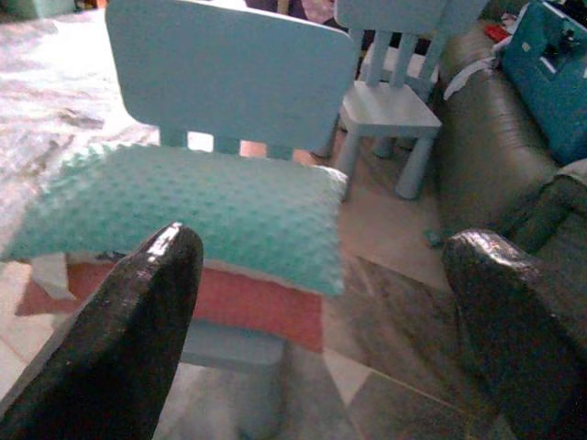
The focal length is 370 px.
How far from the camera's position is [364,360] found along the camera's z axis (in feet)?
2.94

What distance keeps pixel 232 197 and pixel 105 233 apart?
170 millimetres

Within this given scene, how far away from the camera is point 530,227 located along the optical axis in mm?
686

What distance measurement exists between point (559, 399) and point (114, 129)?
1592 mm

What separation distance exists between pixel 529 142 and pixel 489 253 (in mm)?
875

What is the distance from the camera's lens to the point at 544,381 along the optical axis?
66 millimetres

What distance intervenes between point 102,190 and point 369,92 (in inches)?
39.46

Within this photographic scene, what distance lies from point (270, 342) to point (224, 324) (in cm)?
7.6

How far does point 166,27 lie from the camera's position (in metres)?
0.55

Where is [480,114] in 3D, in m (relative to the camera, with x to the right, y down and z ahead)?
(0.504, -0.283, 1.007)

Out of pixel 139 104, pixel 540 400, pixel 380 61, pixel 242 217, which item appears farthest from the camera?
pixel 380 61

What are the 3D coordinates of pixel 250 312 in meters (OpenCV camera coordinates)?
(-0.062, 0.134, 0.528)

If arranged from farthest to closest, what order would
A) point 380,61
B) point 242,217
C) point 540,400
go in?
point 380,61 → point 242,217 → point 540,400

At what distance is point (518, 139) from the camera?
0.82 meters

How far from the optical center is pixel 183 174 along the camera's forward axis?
524mm

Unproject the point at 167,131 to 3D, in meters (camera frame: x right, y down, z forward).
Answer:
(-0.219, -0.149, 0.636)

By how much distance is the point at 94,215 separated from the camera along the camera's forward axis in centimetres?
48.7

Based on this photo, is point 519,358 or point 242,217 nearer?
point 519,358

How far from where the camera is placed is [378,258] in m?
1.13

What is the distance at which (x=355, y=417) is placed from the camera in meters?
0.81

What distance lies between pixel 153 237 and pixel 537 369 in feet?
0.27

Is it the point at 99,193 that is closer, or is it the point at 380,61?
the point at 99,193

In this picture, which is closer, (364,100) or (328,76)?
(328,76)
